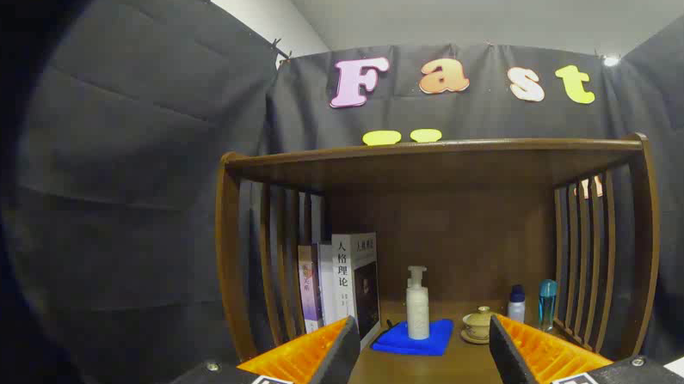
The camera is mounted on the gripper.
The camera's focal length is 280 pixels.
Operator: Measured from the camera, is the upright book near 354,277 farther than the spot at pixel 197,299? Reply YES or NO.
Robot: NO.
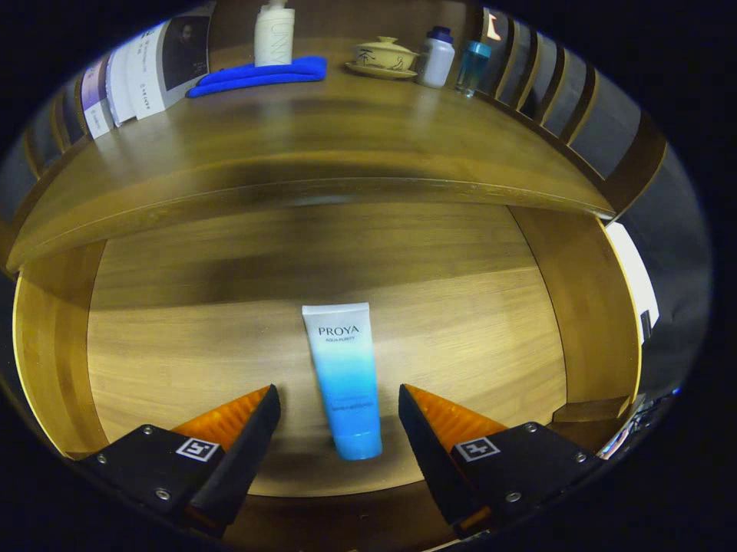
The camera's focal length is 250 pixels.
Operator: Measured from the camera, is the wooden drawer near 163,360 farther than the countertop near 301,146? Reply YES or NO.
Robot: YES.
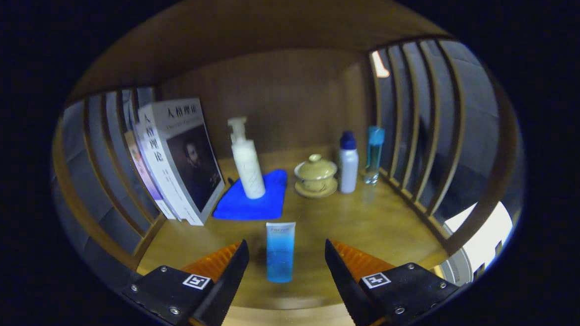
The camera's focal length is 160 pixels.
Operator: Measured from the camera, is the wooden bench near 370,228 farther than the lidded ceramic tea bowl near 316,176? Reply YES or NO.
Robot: NO.
